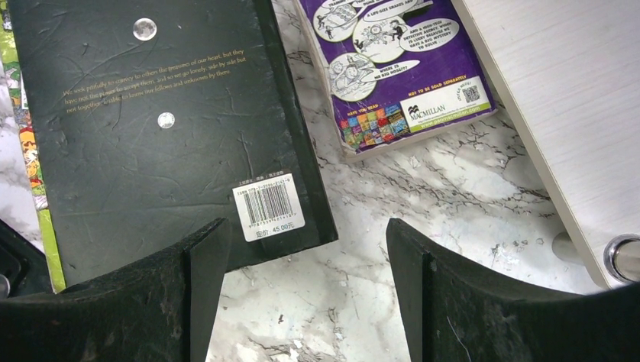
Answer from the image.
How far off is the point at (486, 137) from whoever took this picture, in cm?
28.4

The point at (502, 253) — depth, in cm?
27.4

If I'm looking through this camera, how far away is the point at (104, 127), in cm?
19.0

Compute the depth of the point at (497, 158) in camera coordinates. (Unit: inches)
11.1

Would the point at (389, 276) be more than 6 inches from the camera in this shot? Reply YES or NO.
YES

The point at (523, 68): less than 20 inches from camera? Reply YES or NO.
YES

